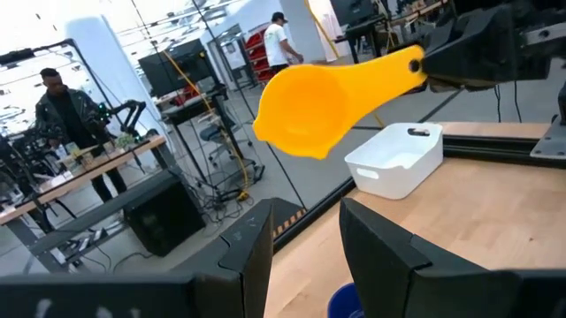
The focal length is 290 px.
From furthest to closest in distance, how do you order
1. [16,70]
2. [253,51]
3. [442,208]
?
[253,51], [16,70], [442,208]

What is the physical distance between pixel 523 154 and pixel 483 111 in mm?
2578

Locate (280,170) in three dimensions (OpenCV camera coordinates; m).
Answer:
(-0.054, 0.099, 3.313)

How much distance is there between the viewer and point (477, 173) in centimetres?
56.1

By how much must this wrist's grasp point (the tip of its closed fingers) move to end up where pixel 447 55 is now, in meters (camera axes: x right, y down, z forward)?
(0.116, -0.102, 0.112)

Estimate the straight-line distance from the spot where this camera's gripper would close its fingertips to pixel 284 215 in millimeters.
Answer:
2331

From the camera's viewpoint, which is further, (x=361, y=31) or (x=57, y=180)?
(x=361, y=31)

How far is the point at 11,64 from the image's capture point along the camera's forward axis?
2.766 metres

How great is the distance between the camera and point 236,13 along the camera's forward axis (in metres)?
5.058

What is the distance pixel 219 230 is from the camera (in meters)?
2.620

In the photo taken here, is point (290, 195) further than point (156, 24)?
No

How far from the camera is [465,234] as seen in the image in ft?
1.456

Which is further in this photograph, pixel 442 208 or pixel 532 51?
pixel 442 208

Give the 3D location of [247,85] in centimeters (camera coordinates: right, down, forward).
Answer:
(-72.8, -145.1, 543.6)

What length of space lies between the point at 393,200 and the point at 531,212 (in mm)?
216

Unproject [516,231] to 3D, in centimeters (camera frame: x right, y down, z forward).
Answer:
(33.8, 10.3, 41.5)

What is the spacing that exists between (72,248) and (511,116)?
4.227 metres

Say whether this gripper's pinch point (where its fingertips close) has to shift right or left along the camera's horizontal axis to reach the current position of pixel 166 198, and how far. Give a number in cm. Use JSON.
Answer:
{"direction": "left", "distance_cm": 106.2}

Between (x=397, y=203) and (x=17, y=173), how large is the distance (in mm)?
3209

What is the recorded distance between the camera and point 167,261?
2.457m

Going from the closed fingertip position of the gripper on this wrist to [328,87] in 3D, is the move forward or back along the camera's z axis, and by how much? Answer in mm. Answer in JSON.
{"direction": "forward", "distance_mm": 106}

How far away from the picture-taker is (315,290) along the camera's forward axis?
0.454m

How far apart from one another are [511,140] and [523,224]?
9.33 inches

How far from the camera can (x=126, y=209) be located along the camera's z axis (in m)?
2.396

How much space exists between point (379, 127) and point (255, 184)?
1557 mm

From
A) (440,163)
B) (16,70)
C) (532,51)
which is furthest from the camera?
(16,70)

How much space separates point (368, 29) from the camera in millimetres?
4278
